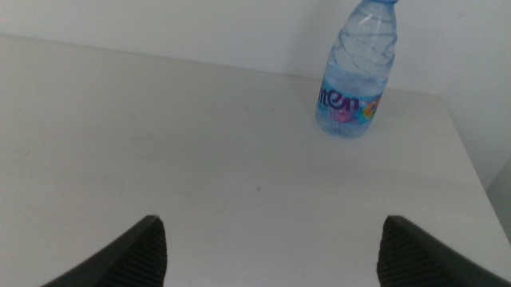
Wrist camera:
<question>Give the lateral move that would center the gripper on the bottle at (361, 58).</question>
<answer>right 96 millimetres</answer>
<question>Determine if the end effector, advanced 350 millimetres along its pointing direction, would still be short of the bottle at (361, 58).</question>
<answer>no</answer>
